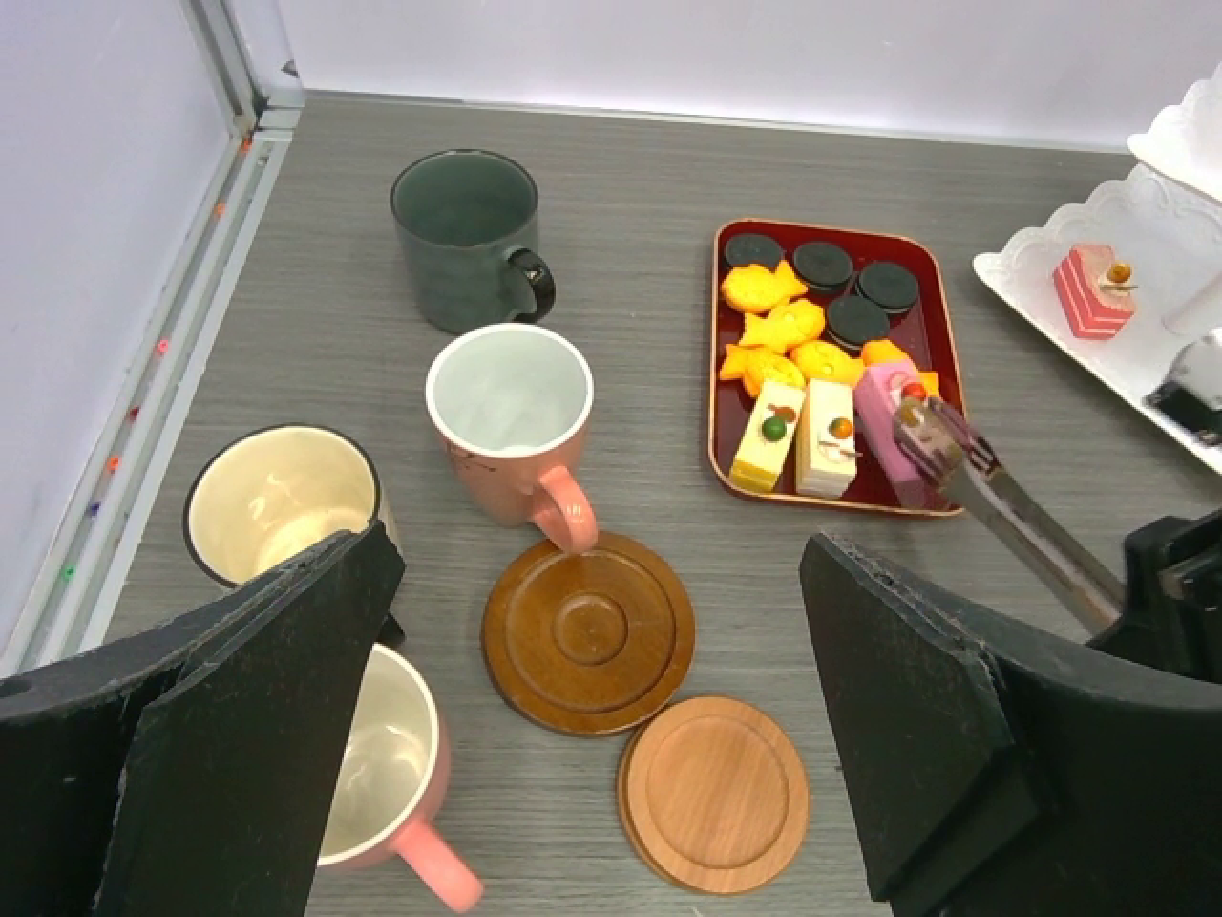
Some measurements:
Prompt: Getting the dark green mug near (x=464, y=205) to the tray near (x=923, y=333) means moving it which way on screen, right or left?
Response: right

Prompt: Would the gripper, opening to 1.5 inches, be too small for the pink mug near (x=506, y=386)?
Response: yes

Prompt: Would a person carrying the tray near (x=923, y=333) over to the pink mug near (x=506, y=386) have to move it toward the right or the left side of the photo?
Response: left

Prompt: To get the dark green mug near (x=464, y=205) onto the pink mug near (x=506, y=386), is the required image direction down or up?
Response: down

